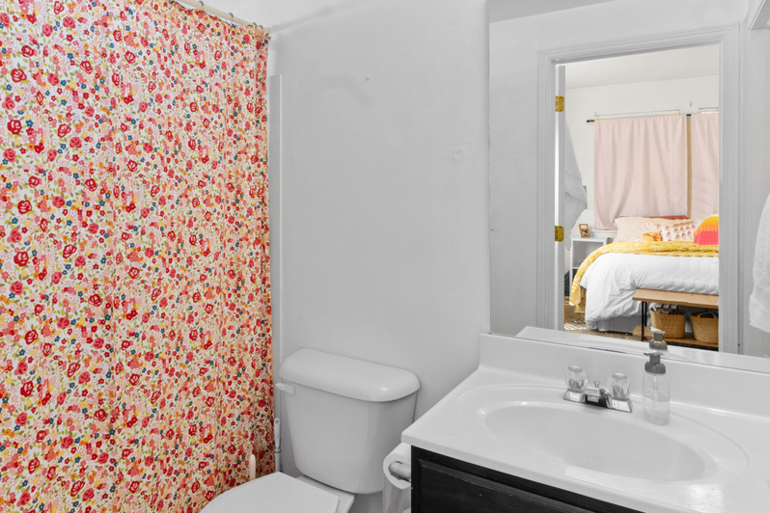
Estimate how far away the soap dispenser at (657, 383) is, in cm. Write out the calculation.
Endpoints: (655, 350), (655, 424)
Real size ≈ 17.3 cm
Apparent size = 424 - 350 = 74 px
Focal length ≈ 540 px
Distance from the camera = focal length · real size / apparent size = 540 · 17.3 / 74 = 126.2 cm
